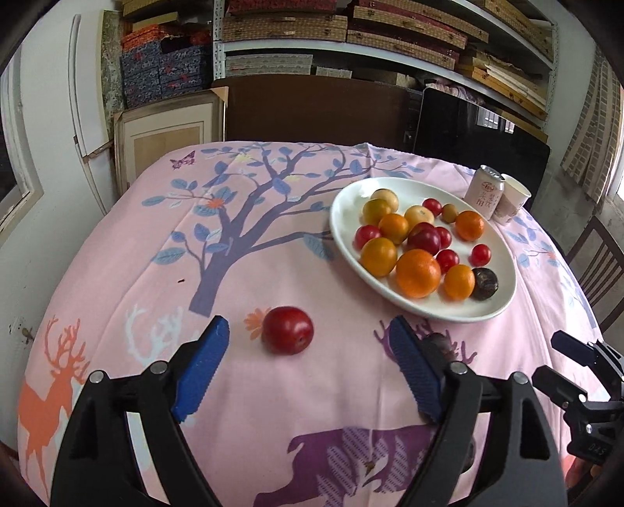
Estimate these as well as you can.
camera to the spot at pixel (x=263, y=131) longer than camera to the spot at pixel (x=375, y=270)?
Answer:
Yep.
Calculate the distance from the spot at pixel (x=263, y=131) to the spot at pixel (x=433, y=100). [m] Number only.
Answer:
0.772
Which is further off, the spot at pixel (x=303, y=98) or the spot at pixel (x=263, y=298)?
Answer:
spot at pixel (x=303, y=98)
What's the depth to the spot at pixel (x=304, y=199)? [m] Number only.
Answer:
0.342
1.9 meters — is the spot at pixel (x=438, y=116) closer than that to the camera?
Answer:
Yep.
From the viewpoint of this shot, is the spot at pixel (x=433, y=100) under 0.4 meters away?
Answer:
Nope.
